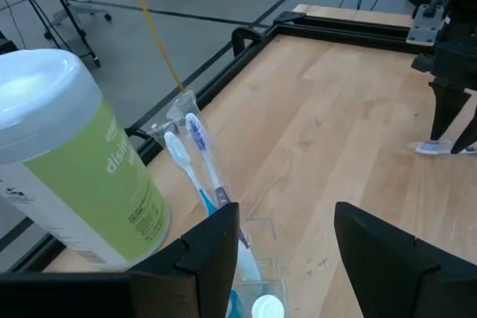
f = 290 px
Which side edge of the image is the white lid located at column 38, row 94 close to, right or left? Left.
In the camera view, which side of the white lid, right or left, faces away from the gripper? Left.
